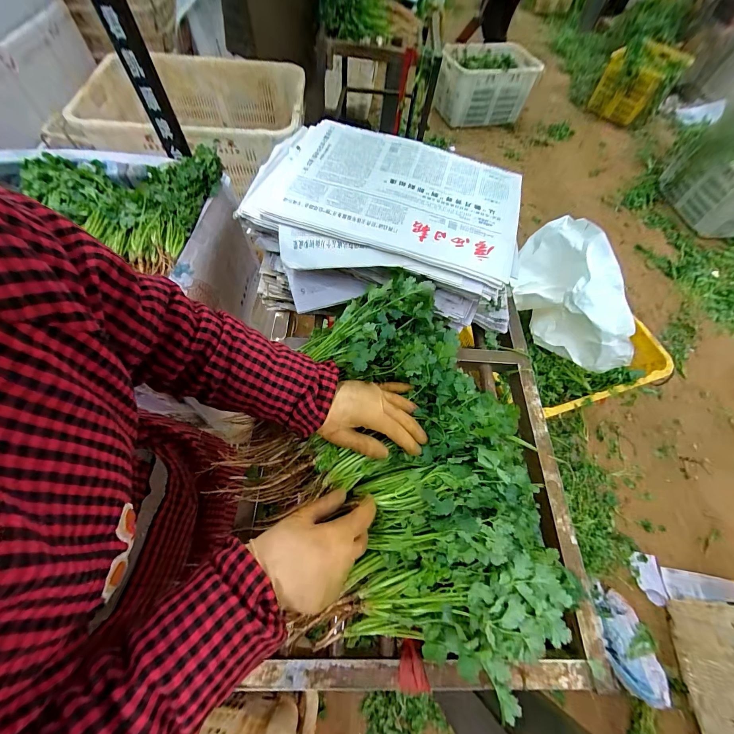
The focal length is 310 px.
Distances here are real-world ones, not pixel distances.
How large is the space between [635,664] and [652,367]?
3.169 ft

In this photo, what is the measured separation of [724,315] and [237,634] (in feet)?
9.171

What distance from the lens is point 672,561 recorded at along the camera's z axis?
1.173 m

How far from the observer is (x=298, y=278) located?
1.668ft

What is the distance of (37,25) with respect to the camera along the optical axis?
142.5cm

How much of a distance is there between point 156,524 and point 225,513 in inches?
6.87

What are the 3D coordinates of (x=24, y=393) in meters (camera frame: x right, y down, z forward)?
(-0.198, 0.015, 0.179)

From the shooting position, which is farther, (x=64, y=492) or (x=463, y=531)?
(x=463, y=531)

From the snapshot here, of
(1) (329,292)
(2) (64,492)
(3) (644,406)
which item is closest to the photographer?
(2) (64,492)

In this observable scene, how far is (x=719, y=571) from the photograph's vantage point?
1179 millimetres

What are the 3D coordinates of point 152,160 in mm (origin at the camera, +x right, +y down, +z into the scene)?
(-474, -455, 685)

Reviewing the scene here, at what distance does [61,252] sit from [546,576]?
0.540 m

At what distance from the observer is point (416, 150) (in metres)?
0.557

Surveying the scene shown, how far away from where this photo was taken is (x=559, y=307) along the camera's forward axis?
3.550ft

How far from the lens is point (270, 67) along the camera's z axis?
1.002 metres

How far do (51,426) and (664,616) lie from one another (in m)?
1.745

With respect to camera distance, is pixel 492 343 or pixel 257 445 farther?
pixel 492 343

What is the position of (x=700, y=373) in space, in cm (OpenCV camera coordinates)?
(176.3, 3.7, 164.0)

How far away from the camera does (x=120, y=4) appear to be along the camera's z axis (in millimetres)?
596

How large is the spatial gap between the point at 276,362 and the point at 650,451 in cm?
175.2

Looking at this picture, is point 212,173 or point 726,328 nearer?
point 212,173

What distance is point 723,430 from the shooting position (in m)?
1.493

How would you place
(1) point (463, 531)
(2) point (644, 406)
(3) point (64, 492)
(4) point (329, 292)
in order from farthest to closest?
(2) point (644, 406), (4) point (329, 292), (1) point (463, 531), (3) point (64, 492)
